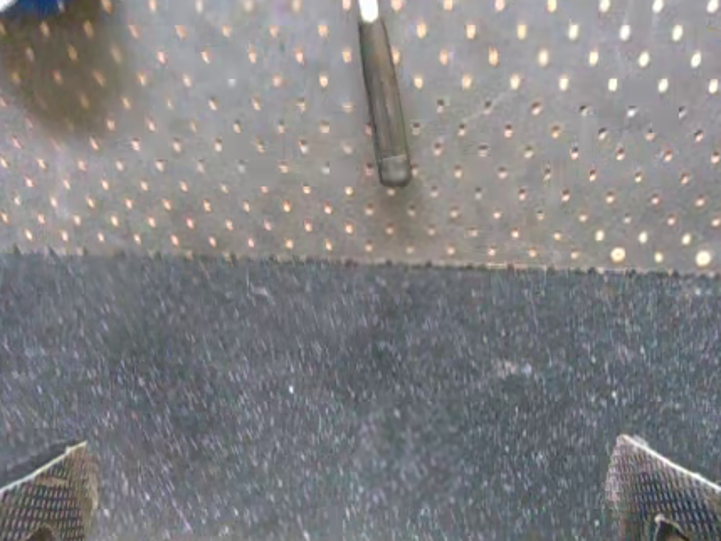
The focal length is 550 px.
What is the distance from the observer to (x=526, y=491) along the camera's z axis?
0.751ft

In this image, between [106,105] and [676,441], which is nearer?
[676,441]

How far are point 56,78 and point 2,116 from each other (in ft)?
0.158

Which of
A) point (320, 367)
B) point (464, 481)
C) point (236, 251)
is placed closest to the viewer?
point (464, 481)

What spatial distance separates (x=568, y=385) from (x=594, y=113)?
0.145 meters

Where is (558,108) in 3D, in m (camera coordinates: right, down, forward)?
(0.106, -0.087, 0.297)

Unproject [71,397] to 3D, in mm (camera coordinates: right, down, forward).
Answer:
(-145, 64, 273)

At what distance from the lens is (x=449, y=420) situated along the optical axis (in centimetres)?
25.8

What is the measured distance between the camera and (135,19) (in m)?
0.294

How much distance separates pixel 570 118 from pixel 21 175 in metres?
0.337

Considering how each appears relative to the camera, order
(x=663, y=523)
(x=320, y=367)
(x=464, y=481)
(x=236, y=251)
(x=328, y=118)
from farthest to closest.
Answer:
(x=236, y=251) → (x=328, y=118) → (x=320, y=367) → (x=464, y=481) → (x=663, y=523)

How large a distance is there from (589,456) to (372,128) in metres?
0.201

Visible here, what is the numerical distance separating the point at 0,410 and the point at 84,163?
156 mm

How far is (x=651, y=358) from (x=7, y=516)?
295 mm

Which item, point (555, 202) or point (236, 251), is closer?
point (555, 202)

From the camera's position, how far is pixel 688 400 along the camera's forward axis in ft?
0.872

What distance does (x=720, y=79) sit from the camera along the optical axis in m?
0.282

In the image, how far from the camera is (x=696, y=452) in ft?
0.795

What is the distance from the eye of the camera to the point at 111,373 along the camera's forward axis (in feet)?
0.939

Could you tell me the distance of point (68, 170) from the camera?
1.132ft

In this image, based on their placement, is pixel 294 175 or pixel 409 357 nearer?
pixel 409 357

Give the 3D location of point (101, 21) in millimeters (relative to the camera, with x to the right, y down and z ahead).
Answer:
(-139, -135, 295)

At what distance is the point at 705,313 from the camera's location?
0.318m
